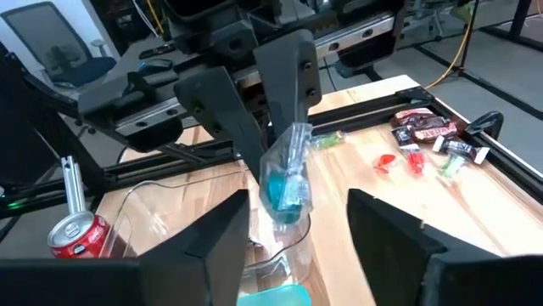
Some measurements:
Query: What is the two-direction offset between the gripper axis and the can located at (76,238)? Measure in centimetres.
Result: It's 25.6 centimetres to the left and 15.9 centimetres down.
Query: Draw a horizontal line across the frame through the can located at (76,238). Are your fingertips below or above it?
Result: In the frame, the fingertips are above the can located at (76,238).
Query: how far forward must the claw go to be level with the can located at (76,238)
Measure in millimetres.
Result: About 179 millimetres along the axis.
